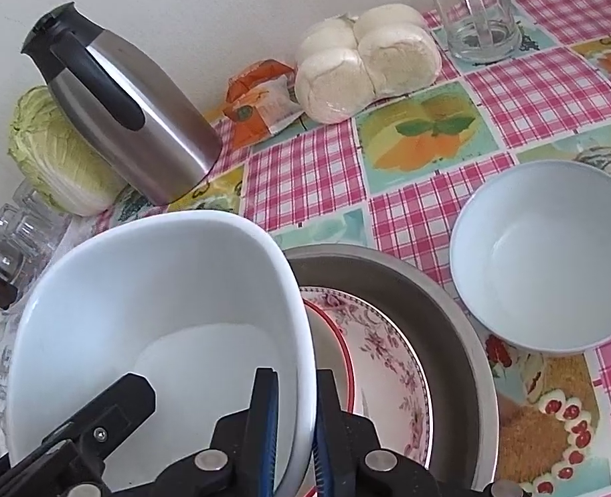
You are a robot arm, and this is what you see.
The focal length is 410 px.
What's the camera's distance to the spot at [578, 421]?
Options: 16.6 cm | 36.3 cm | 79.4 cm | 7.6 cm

16.6 cm

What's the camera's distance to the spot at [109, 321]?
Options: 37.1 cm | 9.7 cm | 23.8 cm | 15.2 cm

15.2 cm

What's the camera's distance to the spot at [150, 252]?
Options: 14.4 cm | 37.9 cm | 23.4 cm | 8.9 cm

14.4 cm

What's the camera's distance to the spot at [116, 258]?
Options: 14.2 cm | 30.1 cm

14.2 cm

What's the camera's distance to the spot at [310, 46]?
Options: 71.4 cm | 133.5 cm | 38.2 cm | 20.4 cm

38.2 cm

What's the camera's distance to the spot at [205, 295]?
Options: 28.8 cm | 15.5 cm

15.5 cm

